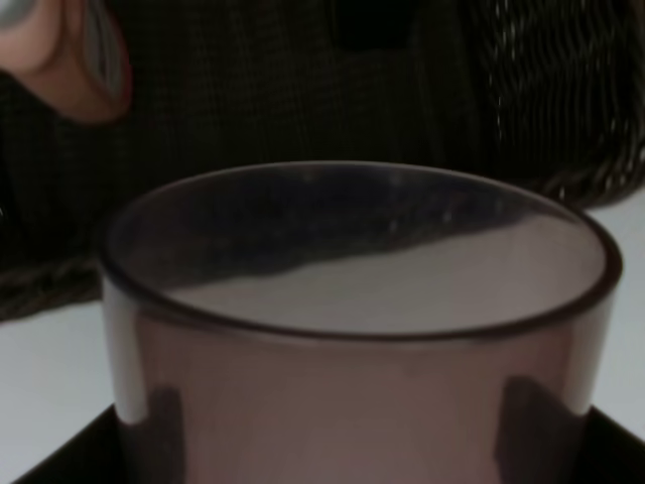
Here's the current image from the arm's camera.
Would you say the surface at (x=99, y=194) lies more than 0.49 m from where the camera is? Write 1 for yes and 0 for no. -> 0
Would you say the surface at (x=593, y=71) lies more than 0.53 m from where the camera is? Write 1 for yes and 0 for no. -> 0
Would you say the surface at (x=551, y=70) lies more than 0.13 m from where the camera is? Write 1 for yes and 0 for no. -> 1
